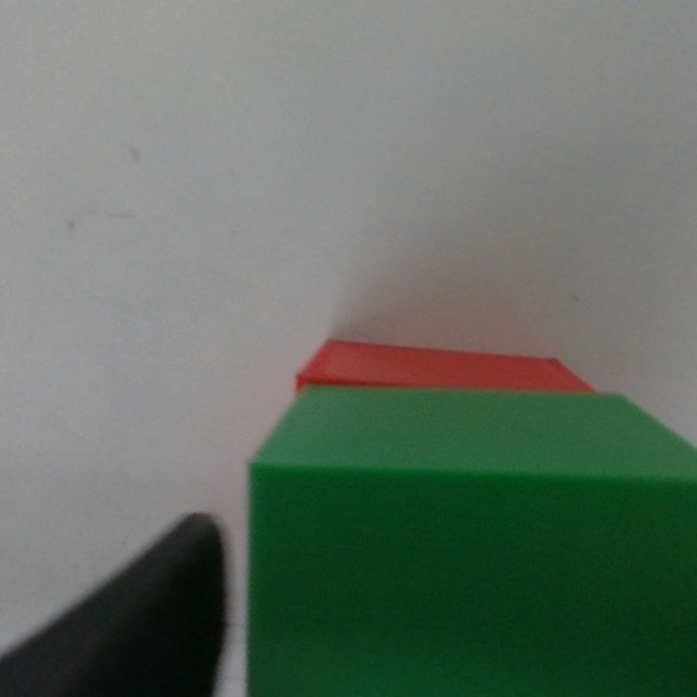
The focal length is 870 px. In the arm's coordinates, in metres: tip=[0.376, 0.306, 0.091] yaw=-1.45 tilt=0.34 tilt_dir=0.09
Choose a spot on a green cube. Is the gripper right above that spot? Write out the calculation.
Green cube: pixel (494, 543)
Going straight down, the gripper lands at: (442, 589)
Gap right in the picture ≈ 0.004 m
Gap up in the picture ≈ 0.014 m
Picture right, in the arm's axes = (cos(yaw), sin(yaw)) = (cos(-1.45), sin(-1.45)) = (0.121, -0.993)
Picture up, in the arm's axes = (-sin(yaw), cos(yaw)) = (0.993, 0.121)
Move = gap right × picture right + gap up × picture up = 0.004 × (0.121, -0.993) + 0.014 × (0.993, 0.121) = (0.014, -0.002) m
New position = tip + move = (0.376, 0.306) + (0.014, -0.002) = (0.390, 0.304) m
Length of the move = √(0.014² + (-0.002)²) = 0.014 m
Lined up (within 0.02 m)? 0.014 < 0.02, so yes
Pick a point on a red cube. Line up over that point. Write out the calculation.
Red cube: pixel (440, 366)
Going straight down, the gripper lands at: (442, 589)
Gap right in the picture ≈ 0.003 m
Gap up in the picture ≈ 0.029 m
Picture right, in the arm's axes = (cos(yaw), sin(yaw)) = (cos(-1.45), sin(-1.45)) = (0.121, -0.993)
Picture up, in the arm's axes = (-sin(yaw), cos(yaw)) = (0.993, 0.121)
Move = gap right × picture right + gap up × picture up = 0.003 × (0.121, -0.993) + 0.029 × (0.993, 0.121) = (0.029, 0.001) m
New position = tip + move = (0.376, 0.306) + (0.029, 0.001) = (0.405, 0.307) m
Length of the move = √(0.029² + 0.001²) = 0.029 m
Lined up before moving (within 0.02 m)? 0.029 ≥ 0.02, so no
